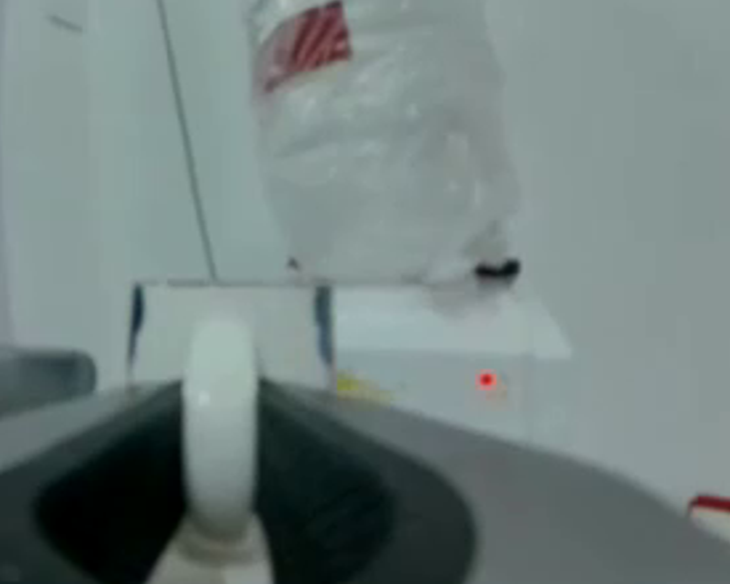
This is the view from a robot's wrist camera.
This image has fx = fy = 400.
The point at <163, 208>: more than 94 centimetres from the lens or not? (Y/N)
N.

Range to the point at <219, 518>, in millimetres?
101 millimetres.

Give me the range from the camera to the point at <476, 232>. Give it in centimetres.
32.5 centimetres.

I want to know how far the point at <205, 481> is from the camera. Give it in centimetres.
9.7 centimetres.

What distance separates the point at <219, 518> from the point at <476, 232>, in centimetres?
27.6 centimetres.

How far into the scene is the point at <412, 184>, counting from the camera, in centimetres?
30.1 centimetres.

